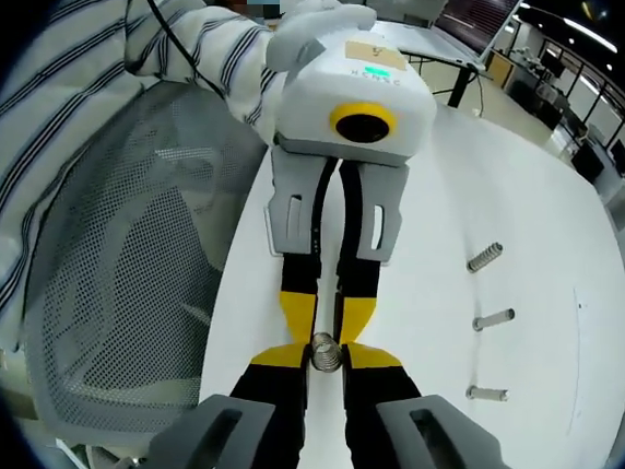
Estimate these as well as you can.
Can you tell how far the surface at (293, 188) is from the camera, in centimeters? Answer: about 13.0 cm
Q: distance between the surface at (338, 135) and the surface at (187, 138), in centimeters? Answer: about 22.9 cm
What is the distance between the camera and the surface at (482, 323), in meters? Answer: about 0.185 m
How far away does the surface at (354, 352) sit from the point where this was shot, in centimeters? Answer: about 9.5 cm
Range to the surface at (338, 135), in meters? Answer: about 0.098 m
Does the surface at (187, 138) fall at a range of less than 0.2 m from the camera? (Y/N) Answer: N
